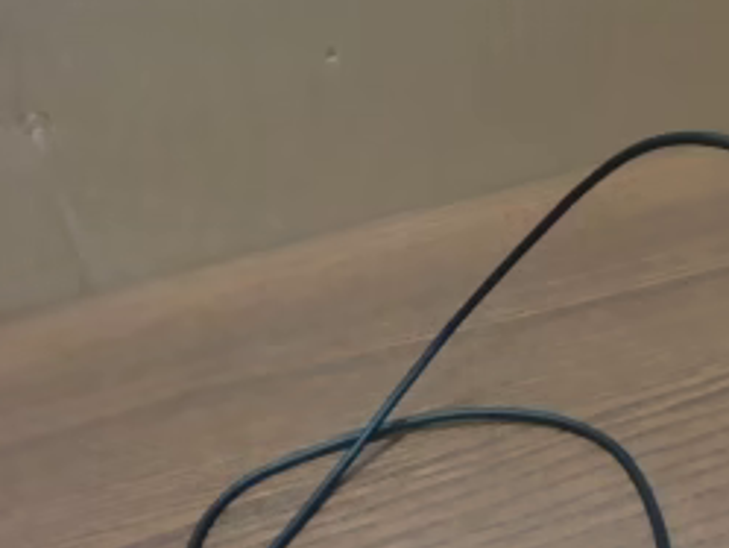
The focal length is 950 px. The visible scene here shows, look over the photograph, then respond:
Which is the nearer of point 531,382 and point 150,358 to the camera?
point 531,382

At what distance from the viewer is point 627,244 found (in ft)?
1.712

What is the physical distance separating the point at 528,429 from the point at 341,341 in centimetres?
13.7

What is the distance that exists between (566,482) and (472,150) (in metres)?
0.297

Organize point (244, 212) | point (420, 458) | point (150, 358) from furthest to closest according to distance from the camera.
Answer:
point (244, 212) > point (150, 358) > point (420, 458)

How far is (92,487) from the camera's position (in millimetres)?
455

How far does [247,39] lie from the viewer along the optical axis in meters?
0.586

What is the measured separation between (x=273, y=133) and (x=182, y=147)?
0.058m

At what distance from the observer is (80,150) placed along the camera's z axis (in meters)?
0.612

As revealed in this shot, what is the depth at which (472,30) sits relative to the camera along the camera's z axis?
0.588m

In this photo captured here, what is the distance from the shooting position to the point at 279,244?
643 millimetres

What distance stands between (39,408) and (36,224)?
147 millimetres

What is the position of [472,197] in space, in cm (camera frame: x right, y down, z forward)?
(7.4, -5.1, 63.3)

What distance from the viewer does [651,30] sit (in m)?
0.591

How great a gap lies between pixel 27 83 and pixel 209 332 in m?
0.193

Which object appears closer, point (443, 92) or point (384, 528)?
point (384, 528)

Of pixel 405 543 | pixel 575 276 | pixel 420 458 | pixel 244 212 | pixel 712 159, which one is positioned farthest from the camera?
pixel 244 212

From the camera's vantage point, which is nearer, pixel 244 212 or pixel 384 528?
pixel 384 528

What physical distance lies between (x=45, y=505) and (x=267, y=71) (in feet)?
0.932

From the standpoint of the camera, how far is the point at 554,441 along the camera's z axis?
395 millimetres

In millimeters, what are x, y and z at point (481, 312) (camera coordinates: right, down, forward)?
(63, 20, 500)

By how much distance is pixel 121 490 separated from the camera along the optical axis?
449mm

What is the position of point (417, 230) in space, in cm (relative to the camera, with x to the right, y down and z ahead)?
(3.5, -2.8, 60.7)
